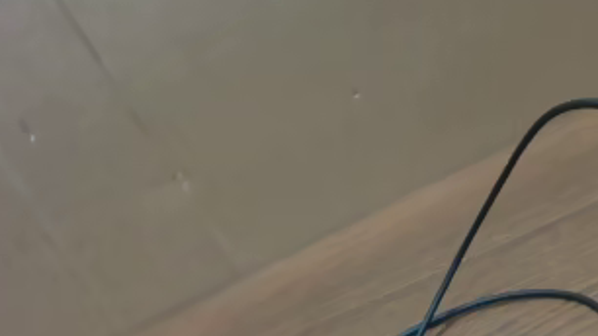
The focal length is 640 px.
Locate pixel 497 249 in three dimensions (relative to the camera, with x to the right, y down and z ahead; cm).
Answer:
(15.1, 6.1, 46.5)

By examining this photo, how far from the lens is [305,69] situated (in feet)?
1.97

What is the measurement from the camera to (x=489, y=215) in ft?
1.68

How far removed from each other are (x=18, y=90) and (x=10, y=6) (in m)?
0.07

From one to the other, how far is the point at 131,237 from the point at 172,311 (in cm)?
9.0

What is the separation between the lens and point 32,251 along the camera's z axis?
677 millimetres

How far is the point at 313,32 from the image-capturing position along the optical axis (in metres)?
0.59

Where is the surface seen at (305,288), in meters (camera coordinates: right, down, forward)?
(0.008, 0.109, 0.574)

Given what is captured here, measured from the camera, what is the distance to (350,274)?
552 mm

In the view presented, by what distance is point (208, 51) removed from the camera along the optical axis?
602mm

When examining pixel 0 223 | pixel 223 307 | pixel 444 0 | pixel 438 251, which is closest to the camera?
pixel 438 251

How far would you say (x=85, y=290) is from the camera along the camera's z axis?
0.69 m

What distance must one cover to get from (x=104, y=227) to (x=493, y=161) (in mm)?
394

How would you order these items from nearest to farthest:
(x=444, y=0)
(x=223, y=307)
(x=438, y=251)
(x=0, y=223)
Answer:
(x=438, y=251) < (x=444, y=0) < (x=223, y=307) < (x=0, y=223)

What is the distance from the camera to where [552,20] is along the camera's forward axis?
22.46 inches

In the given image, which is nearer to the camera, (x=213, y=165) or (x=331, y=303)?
(x=331, y=303)

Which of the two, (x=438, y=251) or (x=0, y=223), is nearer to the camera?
(x=438, y=251)

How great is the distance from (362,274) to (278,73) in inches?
8.02

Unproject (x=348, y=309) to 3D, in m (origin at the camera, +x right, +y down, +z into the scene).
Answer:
(0.041, 0.113, 0.500)

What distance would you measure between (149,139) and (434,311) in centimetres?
33.3

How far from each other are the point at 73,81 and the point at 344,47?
25.3 cm

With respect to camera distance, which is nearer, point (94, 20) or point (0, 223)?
point (94, 20)

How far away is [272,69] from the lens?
0.60m
